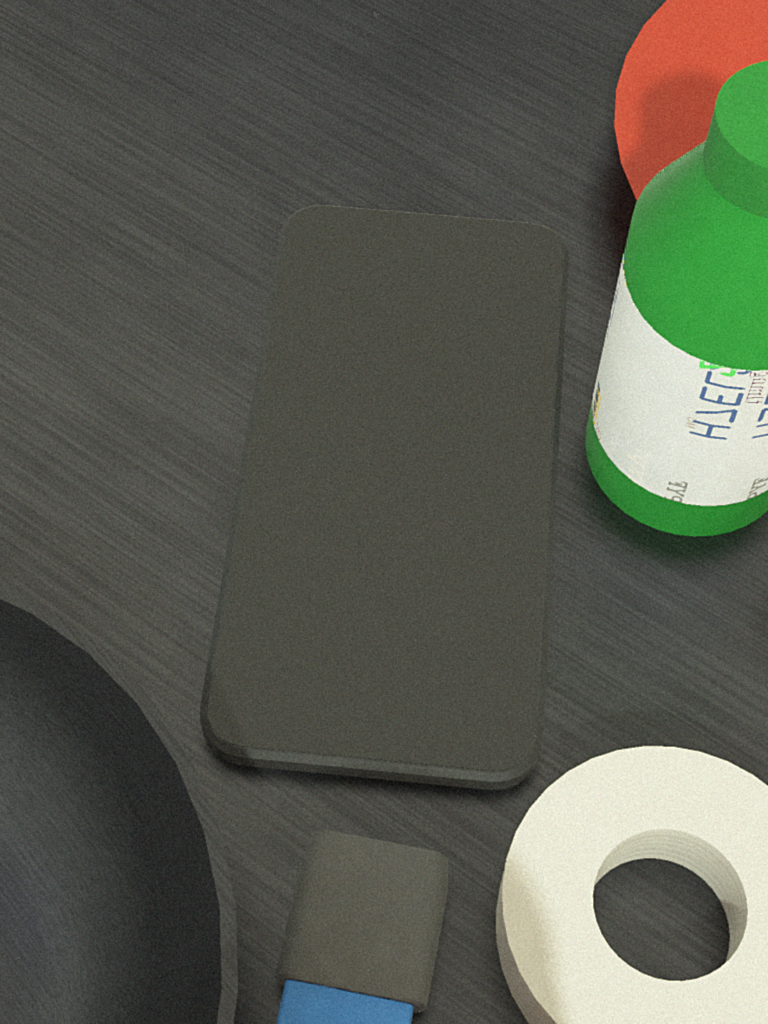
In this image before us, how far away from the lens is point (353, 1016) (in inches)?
13.27

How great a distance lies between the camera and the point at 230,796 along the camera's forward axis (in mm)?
370

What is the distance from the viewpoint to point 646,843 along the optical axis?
35.5 centimetres

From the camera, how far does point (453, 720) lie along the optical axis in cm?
37.1

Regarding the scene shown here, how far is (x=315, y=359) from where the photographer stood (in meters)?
0.421

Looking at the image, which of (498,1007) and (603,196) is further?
(603,196)

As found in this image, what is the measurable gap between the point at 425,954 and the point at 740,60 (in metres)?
0.275

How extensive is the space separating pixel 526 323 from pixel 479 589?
7.9 cm

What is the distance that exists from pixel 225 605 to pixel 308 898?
0.074 metres

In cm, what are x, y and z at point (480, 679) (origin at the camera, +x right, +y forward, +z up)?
(2.2, 37.7, -3.8)

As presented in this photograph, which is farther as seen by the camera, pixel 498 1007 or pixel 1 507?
pixel 1 507

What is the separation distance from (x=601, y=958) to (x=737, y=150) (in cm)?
16.2

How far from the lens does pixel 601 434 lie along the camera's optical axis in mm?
399

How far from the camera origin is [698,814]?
0.350m

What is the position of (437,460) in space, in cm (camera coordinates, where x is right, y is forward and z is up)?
(1.3, 40.6, 1.3)

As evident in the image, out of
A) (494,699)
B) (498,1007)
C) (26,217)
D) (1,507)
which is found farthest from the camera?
(26,217)

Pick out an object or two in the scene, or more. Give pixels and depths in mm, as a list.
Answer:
- phone (395, 504): 400 mm

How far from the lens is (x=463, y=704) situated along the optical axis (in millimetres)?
373
